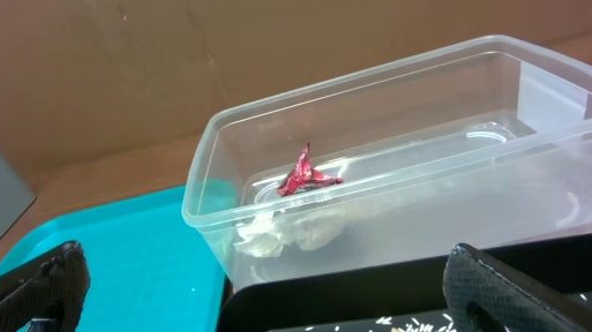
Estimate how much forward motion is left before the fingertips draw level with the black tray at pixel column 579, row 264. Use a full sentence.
In the pointing direction, the distance still to close between the jaws and the black tray at pixel column 579, row 264 is 0.108 m.
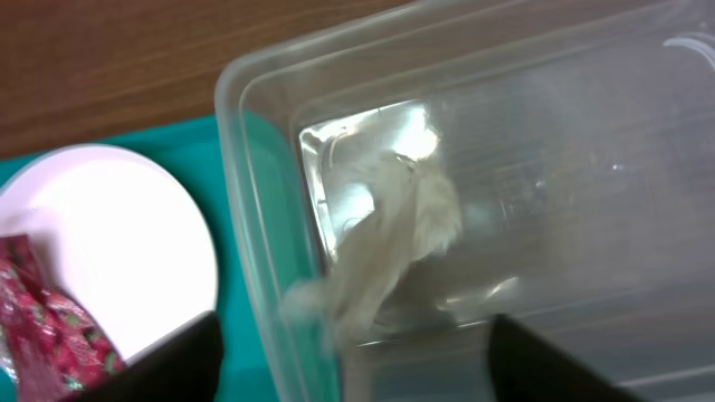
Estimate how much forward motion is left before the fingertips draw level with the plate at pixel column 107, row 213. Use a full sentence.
In the pointing direction, the distance still to close between the jaws and the plate at pixel column 107, row 213 is 0.168 m.
